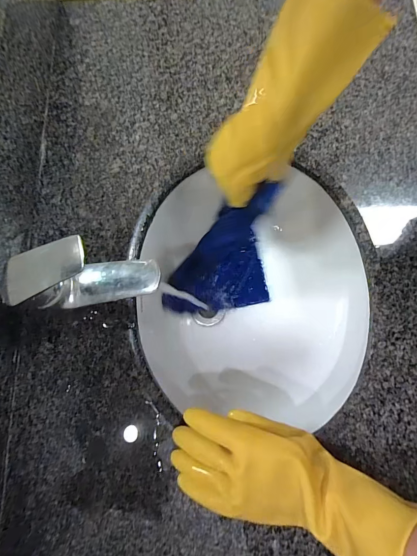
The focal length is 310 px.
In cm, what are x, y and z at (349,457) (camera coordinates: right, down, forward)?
(15.7, 20.0, 33.3)

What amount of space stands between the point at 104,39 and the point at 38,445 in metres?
0.59

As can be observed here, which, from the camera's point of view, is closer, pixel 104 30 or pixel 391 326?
pixel 391 326

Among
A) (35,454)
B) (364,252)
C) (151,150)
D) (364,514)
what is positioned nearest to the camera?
(364,514)

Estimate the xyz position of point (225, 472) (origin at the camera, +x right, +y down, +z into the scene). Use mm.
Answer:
(17, 190, 295)

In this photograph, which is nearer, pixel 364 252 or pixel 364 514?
pixel 364 514

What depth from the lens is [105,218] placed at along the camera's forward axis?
417 millimetres

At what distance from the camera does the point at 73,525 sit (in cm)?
33.0

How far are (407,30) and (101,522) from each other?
0.80 metres

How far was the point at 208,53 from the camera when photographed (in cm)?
48.4

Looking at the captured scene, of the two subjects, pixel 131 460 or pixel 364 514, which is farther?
pixel 131 460

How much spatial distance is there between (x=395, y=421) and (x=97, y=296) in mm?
360

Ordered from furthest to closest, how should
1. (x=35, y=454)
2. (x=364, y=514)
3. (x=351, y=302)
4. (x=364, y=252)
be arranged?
(x=351, y=302) → (x=364, y=252) → (x=35, y=454) → (x=364, y=514)

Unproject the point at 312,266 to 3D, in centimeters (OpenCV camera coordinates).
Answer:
(17.5, -1.9, 50.7)

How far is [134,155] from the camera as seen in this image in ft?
1.45

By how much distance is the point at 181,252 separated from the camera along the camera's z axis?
50.8 cm

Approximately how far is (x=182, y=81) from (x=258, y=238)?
268mm

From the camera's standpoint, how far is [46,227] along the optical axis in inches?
16.40

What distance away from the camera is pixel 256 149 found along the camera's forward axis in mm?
360

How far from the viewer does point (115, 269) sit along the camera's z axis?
12.65 inches

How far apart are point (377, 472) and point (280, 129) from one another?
1.296 feet

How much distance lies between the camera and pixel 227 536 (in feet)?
1.05

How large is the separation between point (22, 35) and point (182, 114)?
0.23 metres
